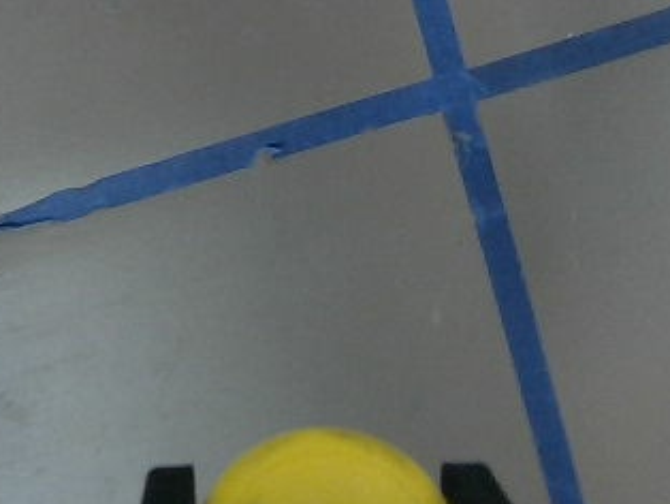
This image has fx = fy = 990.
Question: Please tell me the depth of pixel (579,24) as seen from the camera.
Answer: Roughly 29.6 cm.

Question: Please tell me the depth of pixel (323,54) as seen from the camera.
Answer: Roughly 29.7 cm.

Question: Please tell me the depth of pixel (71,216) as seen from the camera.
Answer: Roughly 30.6 cm.

